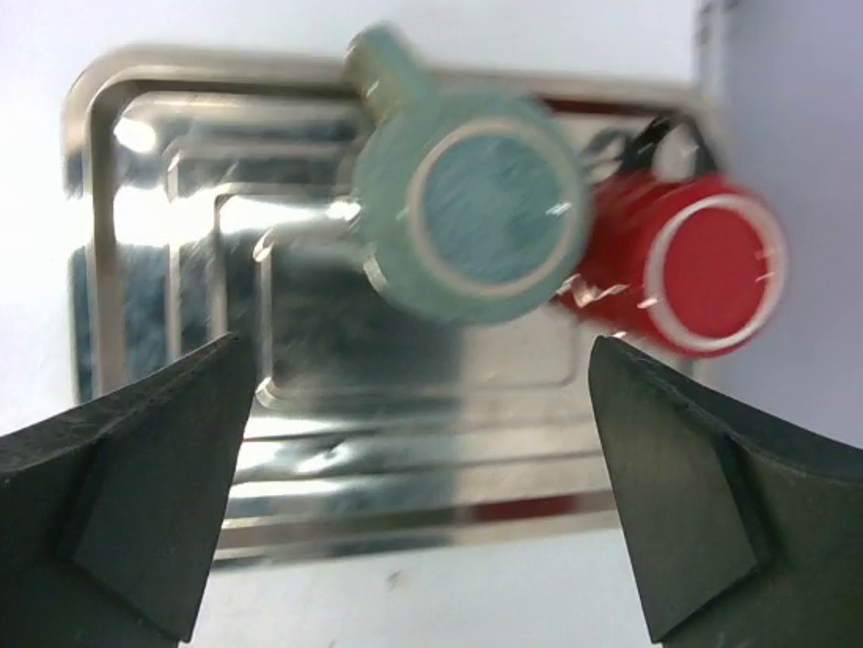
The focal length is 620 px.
Question: The metal tray at (400, 431) is where the red mug has to end up. Which way does it move, left or right?
Answer: Left.

Question: Compared to the red mug, is the metal tray at (400, 431) down or up on screen?
Answer: Down.

